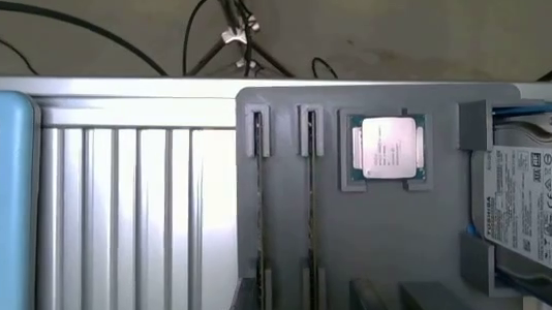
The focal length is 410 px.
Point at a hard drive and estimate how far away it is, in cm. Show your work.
Pixel: (548, 243)
Endpoints: (537, 115), (537, 296)
Size in the image = 296 − 115 = 181 px
Actual size ≈ 10.0 cm
Distance from the camera = focal length × actual size ÷ size in the image = 410 × 10.0 ÷ 181 = 22.7 cm
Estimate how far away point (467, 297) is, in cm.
29.3
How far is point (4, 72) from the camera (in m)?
1.145
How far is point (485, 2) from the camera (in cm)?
117.6
